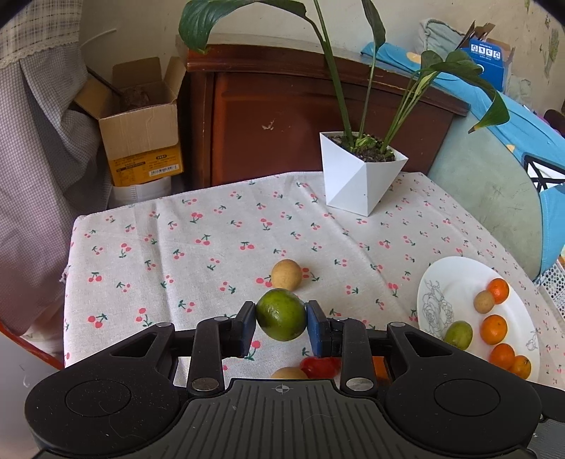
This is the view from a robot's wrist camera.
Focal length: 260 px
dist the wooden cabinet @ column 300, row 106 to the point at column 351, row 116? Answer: 79 mm
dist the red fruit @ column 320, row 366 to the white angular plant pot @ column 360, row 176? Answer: 202 mm
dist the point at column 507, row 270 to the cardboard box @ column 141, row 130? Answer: 603 mm
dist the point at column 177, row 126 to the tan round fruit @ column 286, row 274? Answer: 297 mm
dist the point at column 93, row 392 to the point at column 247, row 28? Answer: 716 mm
